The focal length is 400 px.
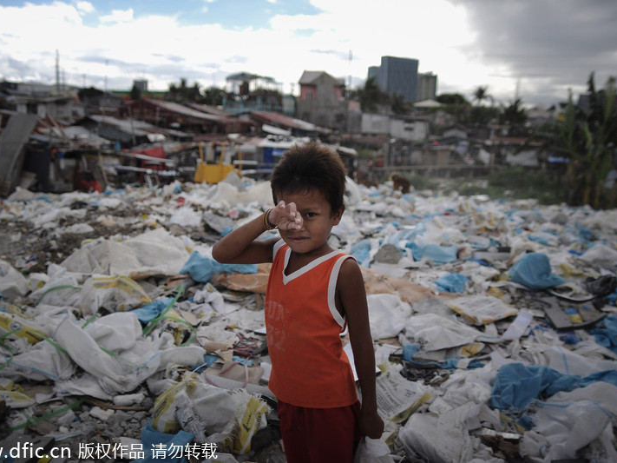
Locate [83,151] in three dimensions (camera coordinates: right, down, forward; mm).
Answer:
(-6662, -2365, 11524)

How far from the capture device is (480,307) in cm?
330

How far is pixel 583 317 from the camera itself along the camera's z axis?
3.29 meters

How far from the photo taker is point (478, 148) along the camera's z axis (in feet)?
77.1

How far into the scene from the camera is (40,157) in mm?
10527

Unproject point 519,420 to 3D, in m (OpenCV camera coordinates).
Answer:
(1.10, 0.98, 2.10)

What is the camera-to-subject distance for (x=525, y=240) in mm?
5322

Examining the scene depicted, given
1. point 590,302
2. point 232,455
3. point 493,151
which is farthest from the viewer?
point 493,151

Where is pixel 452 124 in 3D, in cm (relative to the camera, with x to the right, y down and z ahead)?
(994, -738, 2773)

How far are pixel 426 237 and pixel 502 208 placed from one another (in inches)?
222

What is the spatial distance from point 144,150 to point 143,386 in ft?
48.8

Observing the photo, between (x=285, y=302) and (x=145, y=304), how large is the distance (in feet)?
7.35

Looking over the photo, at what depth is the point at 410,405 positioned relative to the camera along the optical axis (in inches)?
80.8

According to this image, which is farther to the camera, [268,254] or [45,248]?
[45,248]

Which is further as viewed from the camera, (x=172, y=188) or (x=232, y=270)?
(x=172, y=188)

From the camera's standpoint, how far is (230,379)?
2.09 metres

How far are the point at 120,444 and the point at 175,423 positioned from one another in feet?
0.84

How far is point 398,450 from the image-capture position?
1.82 meters

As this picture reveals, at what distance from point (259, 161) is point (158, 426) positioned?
15691mm

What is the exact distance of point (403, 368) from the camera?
2.53 metres

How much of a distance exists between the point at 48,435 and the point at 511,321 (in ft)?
10.4

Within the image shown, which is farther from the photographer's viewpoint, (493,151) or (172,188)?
(493,151)

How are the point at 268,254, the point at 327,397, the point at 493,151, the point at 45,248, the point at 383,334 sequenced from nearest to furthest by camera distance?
the point at 327,397 → the point at 268,254 → the point at 383,334 → the point at 45,248 → the point at 493,151
